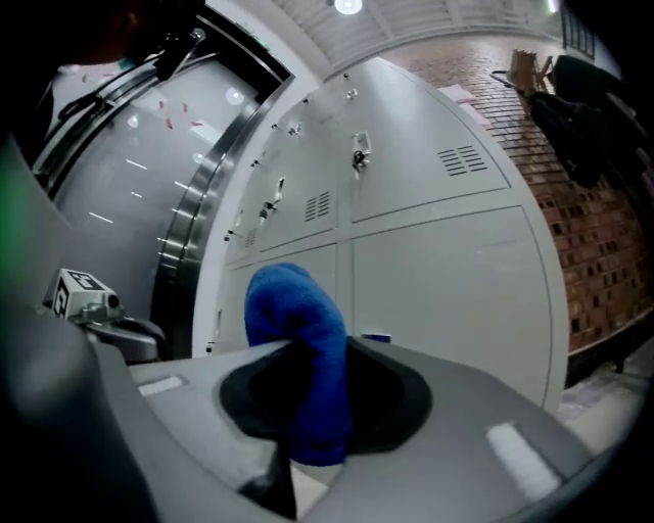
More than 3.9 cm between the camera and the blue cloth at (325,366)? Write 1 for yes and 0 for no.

1

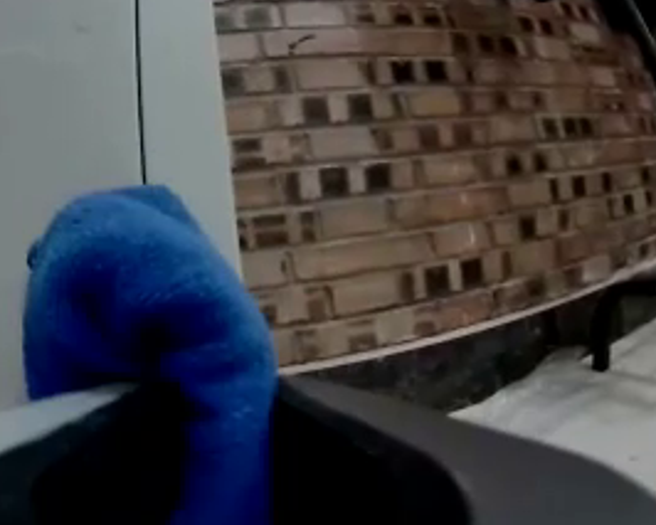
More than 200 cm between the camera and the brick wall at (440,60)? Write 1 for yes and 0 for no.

0

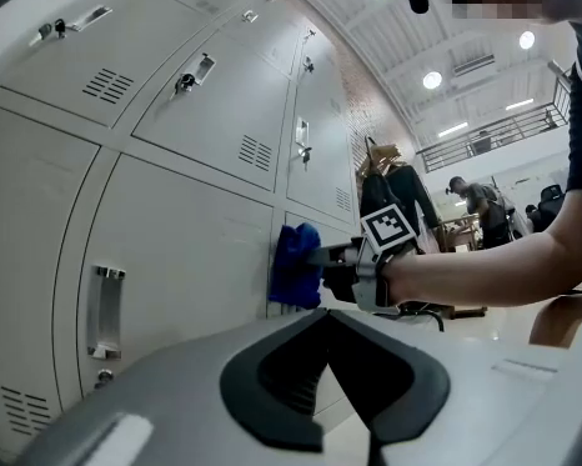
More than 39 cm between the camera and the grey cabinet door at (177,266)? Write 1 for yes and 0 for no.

0

